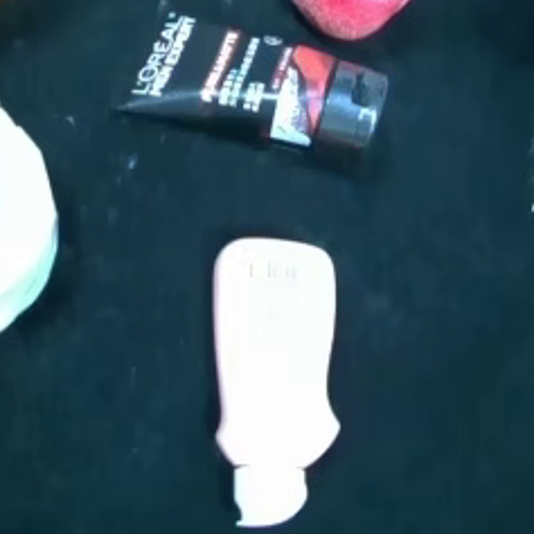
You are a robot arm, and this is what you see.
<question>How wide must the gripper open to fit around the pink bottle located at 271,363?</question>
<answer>4.7 cm.</answer>
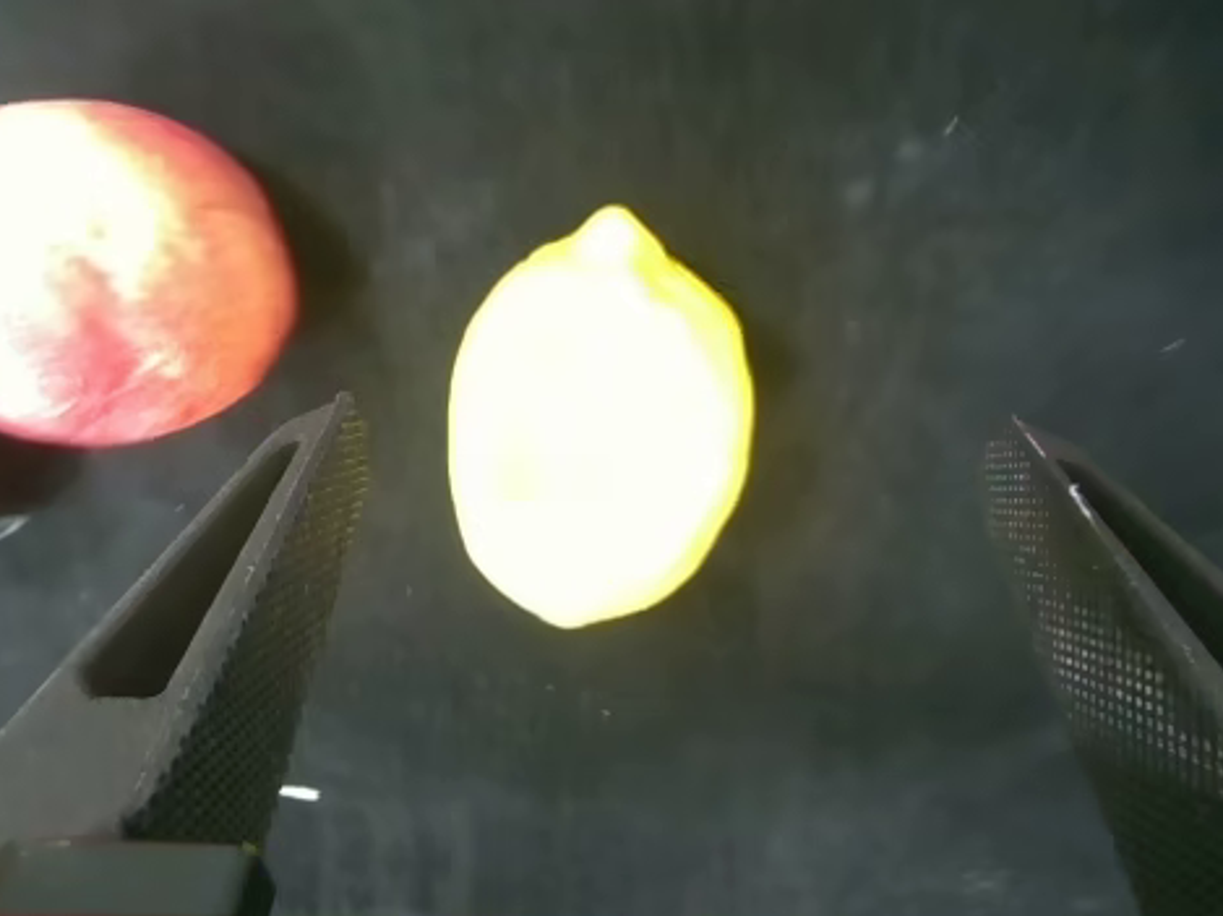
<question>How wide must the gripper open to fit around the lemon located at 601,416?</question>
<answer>7.1 cm.</answer>
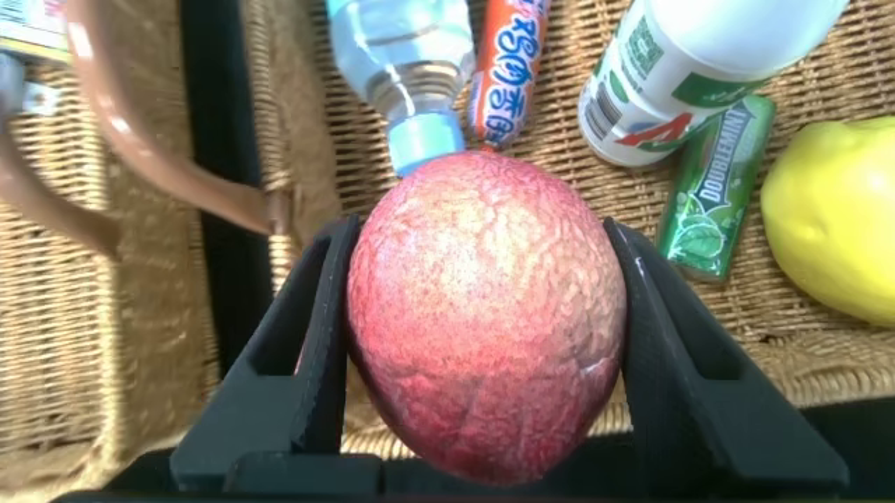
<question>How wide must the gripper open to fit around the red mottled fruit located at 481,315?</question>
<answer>6.4 cm.</answer>
